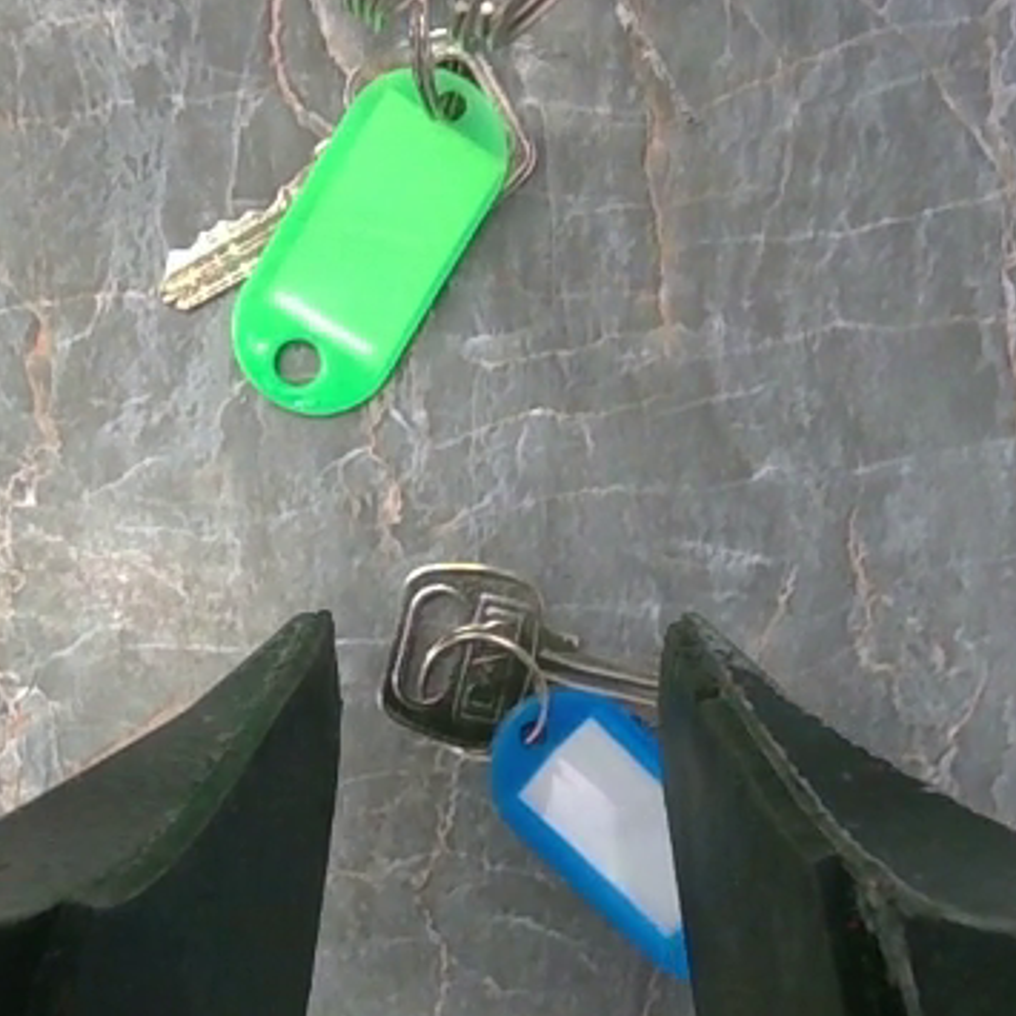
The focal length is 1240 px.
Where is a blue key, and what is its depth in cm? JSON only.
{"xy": [579, 777], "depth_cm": 16.9}
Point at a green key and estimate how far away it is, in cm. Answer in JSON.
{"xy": [402, 190], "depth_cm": 15.9}
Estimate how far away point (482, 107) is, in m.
0.164
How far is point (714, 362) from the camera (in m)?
0.169
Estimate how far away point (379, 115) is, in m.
0.158
